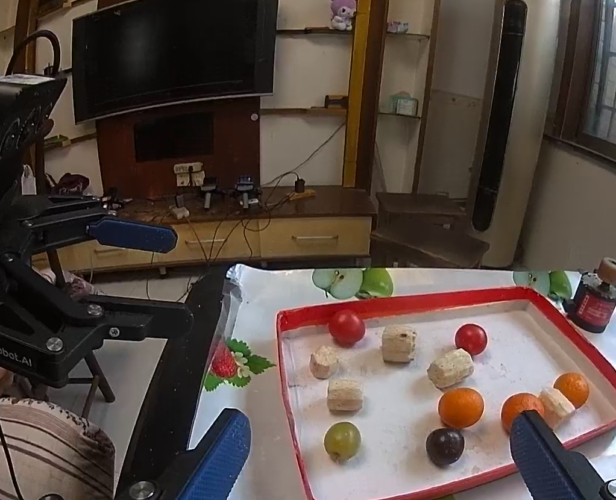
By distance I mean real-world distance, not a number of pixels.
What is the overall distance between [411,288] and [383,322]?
7.2 cm

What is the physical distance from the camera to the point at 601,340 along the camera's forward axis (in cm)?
33.0

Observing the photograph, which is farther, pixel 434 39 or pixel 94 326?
pixel 434 39

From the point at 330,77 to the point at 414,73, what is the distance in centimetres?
47.7

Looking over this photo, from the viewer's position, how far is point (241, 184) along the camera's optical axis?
75.99 inches

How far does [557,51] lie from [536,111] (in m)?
0.455

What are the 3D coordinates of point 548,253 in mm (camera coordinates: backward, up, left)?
(-1817, 25, -1366)

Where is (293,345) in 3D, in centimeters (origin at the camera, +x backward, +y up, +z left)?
(-34.6, -9.0, 1.5)

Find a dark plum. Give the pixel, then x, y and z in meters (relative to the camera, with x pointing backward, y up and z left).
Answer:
[445,447], at (-0.212, -0.133, -0.091)

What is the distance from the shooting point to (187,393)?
0.898 ft

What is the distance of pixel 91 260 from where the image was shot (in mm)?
1924

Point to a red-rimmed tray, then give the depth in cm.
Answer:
(598, 361), 26.6 cm

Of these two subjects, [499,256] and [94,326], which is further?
[499,256]

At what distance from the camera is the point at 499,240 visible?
6.435ft

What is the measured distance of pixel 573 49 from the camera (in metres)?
1.450

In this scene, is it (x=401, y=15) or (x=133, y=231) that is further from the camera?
(x=401, y=15)

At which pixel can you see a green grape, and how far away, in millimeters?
(343, 441), 225 millimeters

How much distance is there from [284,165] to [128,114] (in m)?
1.041

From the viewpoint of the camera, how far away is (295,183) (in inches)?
80.34

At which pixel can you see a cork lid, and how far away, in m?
[612, 268], 0.316 m

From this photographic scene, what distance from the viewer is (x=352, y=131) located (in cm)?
205.3
